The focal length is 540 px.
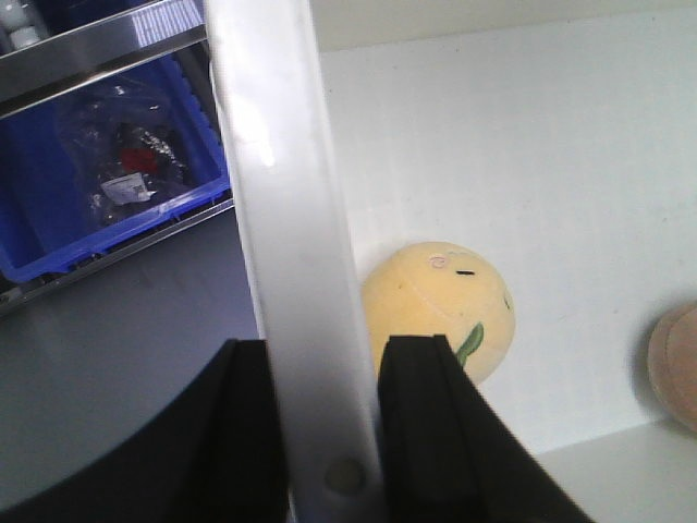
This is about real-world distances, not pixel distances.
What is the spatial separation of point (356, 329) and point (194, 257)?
109.8cm

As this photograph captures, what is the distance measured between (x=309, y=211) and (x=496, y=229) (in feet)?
0.867

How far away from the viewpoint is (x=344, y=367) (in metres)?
0.085

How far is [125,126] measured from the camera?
101.3 centimetres

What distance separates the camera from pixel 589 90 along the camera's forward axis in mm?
344

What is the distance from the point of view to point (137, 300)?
1116mm

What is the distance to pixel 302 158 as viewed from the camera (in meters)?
0.085

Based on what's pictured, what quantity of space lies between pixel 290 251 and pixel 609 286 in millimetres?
315

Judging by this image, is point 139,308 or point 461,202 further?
point 139,308

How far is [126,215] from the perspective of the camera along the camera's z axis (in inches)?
40.61

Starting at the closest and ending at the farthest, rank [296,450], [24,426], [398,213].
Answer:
[296,450] < [398,213] < [24,426]

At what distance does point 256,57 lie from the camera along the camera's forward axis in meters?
0.082

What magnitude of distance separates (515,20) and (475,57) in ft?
0.110

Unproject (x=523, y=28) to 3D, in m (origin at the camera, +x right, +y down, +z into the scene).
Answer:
(0.115, -0.128, 0.333)

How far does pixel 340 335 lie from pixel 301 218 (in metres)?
0.019

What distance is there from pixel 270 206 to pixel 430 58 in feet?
0.870

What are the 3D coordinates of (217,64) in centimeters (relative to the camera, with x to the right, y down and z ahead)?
(-1.8, -2.6, 8.2)

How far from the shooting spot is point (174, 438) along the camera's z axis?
0.077 m

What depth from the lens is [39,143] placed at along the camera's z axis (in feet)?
3.740

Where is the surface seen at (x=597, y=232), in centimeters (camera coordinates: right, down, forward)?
(16.5, -0.3, 34.2)

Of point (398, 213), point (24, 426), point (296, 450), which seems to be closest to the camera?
point (296, 450)

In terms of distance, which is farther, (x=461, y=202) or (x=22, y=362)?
(x=22, y=362)

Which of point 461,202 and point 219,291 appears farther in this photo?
point 219,291
